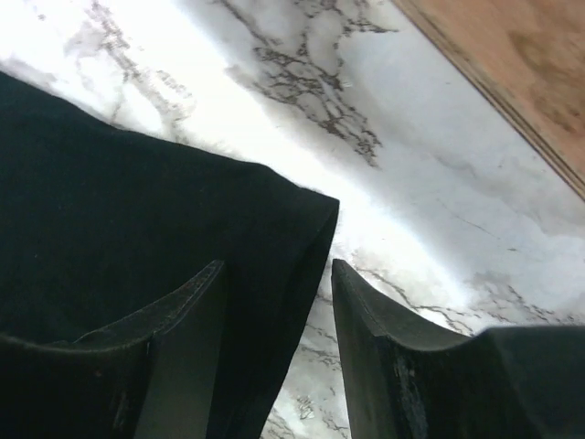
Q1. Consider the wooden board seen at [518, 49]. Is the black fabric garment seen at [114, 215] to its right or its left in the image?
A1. Left.

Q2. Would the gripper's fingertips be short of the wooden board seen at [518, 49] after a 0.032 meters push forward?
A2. Yes.

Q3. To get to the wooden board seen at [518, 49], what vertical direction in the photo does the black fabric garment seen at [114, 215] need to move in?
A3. Up.

